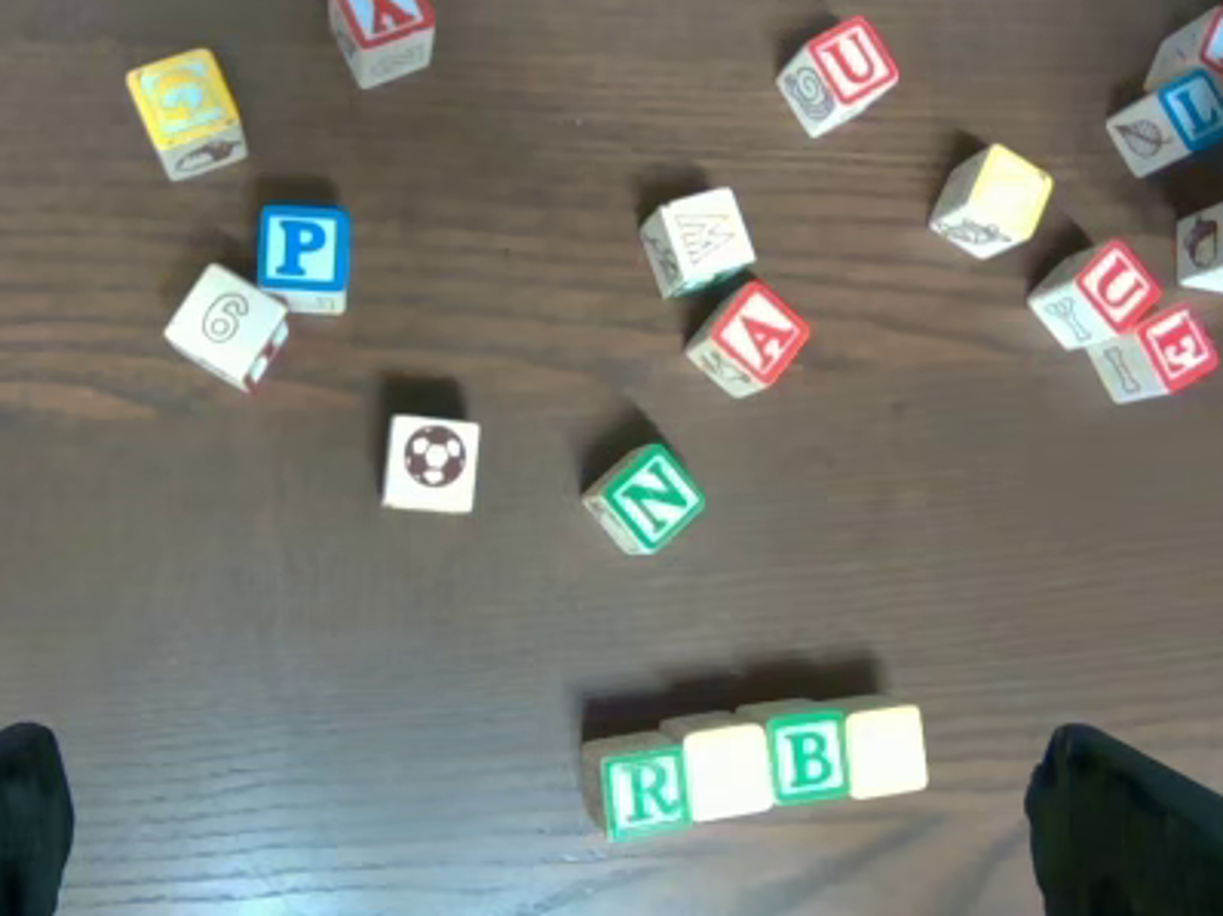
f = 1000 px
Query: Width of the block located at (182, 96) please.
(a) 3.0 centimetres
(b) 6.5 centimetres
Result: (a)
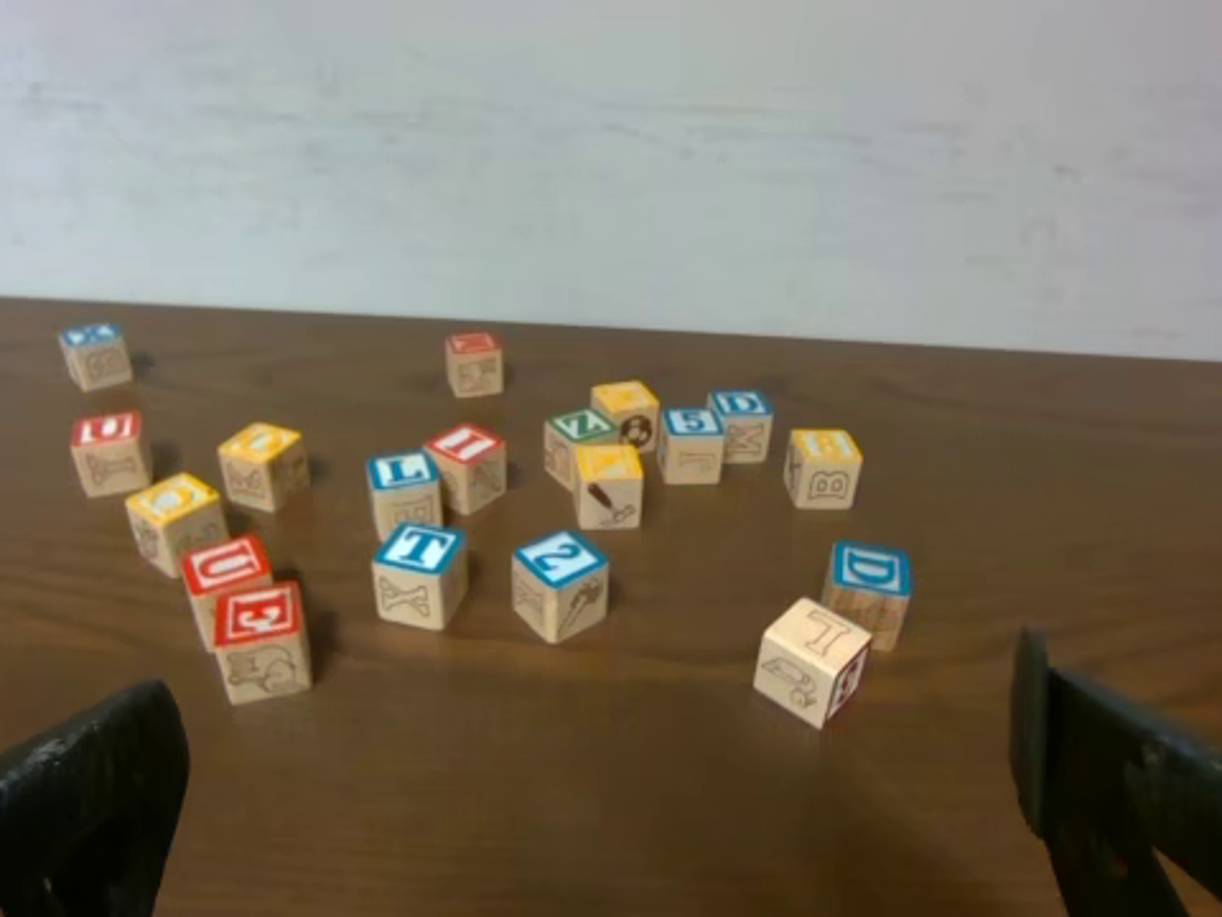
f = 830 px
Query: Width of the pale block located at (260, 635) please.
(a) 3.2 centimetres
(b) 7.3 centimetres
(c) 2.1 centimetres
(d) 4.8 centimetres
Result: (a)
